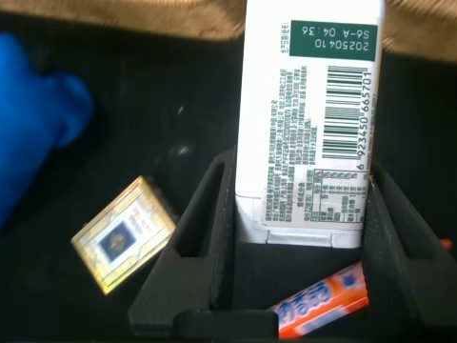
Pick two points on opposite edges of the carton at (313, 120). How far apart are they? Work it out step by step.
True span ≈ 4.7 cm
Endpoints: (240, 116), (371, 124)
Span in the image = √((371 - 240)² + (124 - 116)²) = 131 px
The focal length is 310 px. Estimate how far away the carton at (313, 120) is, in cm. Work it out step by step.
Distance = focal length × true span / span in the image = 310 × 4.7 / 131 = 11.1 cm
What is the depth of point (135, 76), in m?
0.284
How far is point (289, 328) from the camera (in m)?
0.225
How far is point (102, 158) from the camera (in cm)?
29.3
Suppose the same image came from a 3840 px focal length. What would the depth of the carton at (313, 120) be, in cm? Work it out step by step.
Distance = focal length × true span / span in the image = 3840 × 4.7 / 131 = 137.8 cm
